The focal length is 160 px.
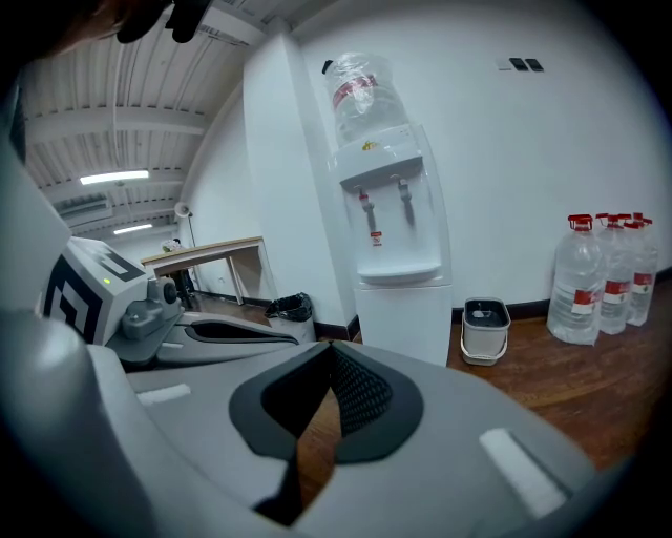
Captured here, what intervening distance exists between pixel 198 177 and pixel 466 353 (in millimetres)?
3700

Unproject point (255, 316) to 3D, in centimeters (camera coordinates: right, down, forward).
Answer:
(-77.3, 50.4, 140.1)

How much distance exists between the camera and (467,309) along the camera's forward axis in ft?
1.842

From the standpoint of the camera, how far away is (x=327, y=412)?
1.389 feet

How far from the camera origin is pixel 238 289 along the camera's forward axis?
1845 mm

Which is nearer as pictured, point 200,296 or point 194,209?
point 194,209

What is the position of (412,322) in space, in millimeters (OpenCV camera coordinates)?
(231, 172, 433)

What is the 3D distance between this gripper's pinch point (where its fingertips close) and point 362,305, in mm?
417

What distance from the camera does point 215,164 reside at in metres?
1.607

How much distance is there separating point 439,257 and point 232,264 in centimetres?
213.5

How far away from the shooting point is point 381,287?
0.452 meters

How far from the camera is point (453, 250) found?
644mm

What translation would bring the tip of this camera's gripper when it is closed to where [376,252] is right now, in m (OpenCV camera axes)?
(0.131, -0.090, 0.360)

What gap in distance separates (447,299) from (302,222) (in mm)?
691

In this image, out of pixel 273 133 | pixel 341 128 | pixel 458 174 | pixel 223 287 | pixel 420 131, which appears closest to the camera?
pixel 420 131

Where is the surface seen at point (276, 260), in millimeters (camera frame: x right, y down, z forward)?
(-363, -31, 945)

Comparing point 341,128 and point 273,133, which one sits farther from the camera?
point 273,133

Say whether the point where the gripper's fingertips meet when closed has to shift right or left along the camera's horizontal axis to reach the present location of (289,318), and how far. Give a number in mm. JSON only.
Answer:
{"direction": "left", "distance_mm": 203}

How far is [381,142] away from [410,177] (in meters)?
0.119

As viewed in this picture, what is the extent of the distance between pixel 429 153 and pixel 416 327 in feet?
1.572

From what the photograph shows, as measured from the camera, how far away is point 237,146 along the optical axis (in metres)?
1.298

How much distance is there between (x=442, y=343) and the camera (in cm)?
40.9

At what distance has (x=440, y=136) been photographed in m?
0.538

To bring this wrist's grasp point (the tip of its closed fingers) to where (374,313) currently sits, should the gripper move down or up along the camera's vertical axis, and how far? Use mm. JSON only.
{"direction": "down", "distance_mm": 104}

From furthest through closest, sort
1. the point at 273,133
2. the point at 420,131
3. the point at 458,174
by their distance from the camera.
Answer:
the point at 273,133 → the point at 458,174 → the point at 420,131

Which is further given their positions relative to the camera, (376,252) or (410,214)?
(376,252)

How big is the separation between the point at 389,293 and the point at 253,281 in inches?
61.42
